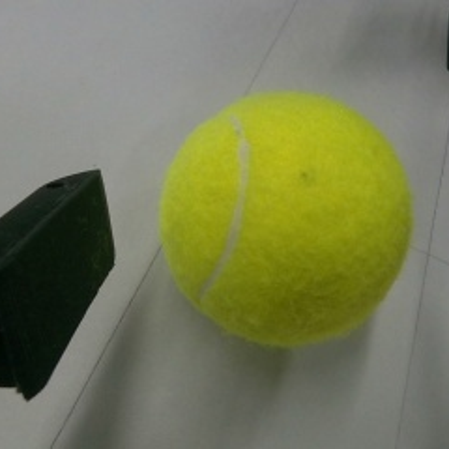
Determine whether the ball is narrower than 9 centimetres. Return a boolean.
True
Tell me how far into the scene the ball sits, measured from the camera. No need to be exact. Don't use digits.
Eight centimetres
